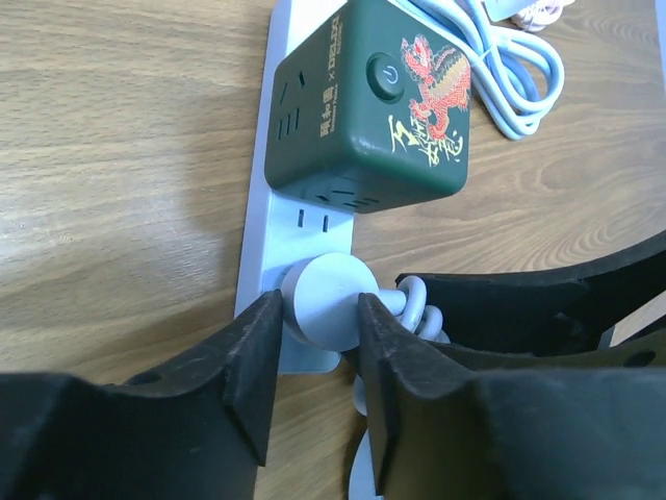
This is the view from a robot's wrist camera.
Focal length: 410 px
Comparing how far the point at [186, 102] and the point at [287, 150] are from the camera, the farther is the point at [186, 102].
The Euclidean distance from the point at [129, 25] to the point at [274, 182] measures 8.8 cm.
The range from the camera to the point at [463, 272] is 27.9 cm.
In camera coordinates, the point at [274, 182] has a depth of 15.5 cm.
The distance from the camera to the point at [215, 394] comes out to 7.1 cm.
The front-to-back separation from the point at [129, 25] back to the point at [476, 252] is 12.6 cm.
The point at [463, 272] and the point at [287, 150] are 17.7 cm apart.
